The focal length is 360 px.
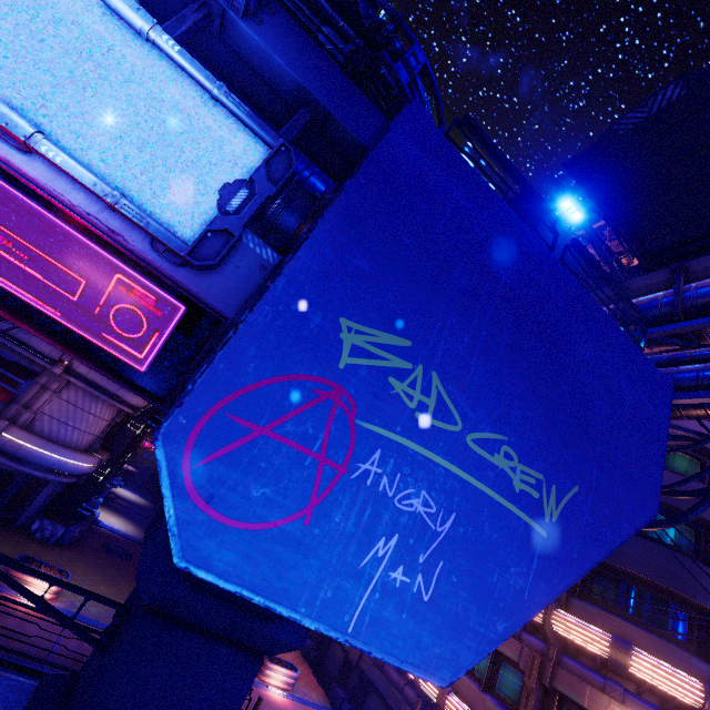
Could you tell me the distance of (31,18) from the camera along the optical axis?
9.64 ft

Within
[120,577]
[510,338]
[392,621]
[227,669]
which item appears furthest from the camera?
[120,577]

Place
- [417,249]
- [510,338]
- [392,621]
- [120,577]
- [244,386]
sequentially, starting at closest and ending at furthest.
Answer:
1. [244,386]
2. [392,621]
3. [417,249]
4. [510,338]
5. [120,577]

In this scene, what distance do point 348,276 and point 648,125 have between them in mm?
9393

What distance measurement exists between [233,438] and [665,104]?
37.0ft

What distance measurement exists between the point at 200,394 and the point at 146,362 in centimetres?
128

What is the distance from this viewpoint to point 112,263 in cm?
346

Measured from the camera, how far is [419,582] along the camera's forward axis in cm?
379

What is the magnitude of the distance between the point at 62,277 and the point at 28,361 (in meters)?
21.2

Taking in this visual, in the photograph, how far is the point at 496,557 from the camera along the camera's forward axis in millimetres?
4316

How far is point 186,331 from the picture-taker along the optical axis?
12.4 feet

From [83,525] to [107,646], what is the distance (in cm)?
2169

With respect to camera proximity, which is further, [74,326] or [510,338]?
[510,338]

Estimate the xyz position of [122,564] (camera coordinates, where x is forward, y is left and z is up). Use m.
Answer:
(22.12, 14.48, -13.03)

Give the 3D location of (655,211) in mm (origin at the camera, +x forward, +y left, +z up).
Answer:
(9797, -8281, 3965)

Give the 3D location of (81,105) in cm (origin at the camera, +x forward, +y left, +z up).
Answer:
(305, 235, 214)

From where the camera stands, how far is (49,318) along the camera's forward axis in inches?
146

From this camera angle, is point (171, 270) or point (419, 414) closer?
point (171, 270)

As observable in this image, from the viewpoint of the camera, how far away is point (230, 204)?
136 inches

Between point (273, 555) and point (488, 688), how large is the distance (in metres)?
17.6

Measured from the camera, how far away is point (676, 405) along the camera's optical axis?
28.3 feet

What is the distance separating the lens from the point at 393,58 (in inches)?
491

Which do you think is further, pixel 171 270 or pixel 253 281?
pixel 253 281
